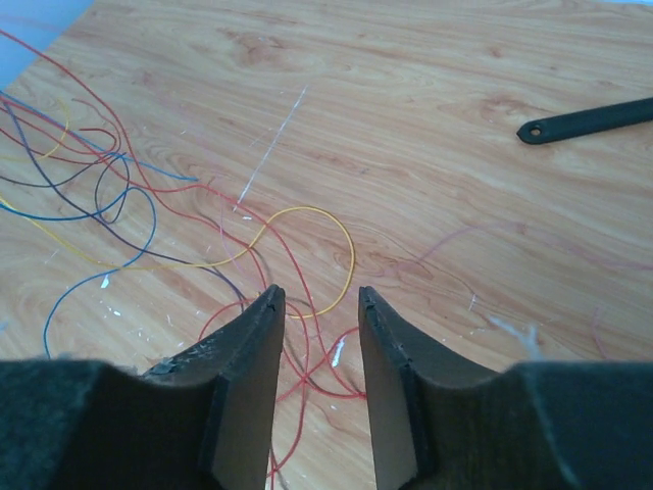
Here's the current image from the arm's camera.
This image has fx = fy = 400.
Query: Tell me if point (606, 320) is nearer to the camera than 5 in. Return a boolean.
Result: False
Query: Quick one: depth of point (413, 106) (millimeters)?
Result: The depth is 384 mm.
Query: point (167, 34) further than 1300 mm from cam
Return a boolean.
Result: False
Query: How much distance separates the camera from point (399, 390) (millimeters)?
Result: Approximately 73 mm.
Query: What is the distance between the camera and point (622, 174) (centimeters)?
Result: Roughly 29.7 cm from the viewpoint.
